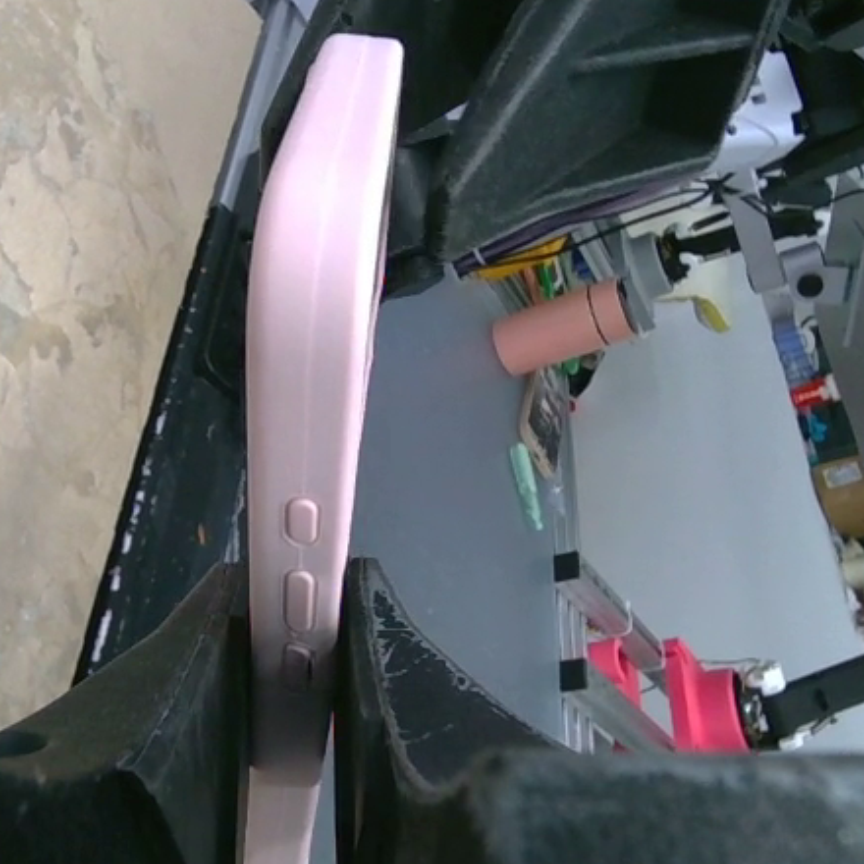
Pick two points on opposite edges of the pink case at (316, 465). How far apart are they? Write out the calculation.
True size ≈ 1.1 cm
Edges: (249, 459), (356, 470)
Size in the image = √((356 − 249)² + (470 − 459)²) = 108 px
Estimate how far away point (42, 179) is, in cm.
41.5
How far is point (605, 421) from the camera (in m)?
3.038
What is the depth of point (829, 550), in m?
2.497
